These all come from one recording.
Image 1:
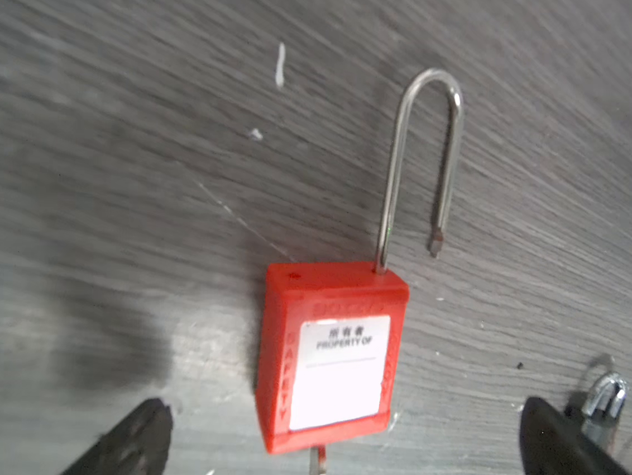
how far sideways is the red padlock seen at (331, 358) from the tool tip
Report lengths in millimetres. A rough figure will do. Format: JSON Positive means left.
{"left_mm": 1}
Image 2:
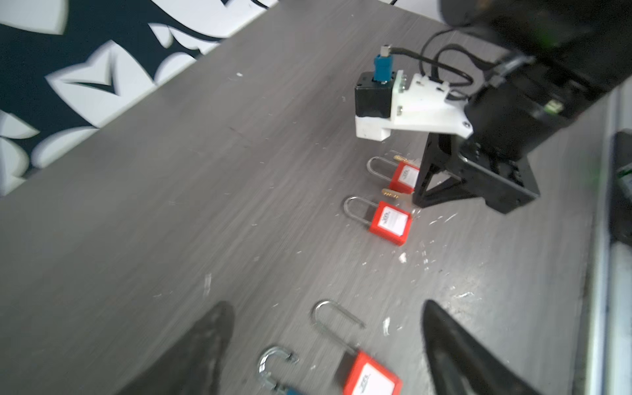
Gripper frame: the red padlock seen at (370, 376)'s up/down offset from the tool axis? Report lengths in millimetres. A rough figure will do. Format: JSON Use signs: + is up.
{"up_mm": -157}
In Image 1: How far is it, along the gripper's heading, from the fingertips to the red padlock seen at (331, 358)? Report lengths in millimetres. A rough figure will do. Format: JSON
{"result_mm": 13}
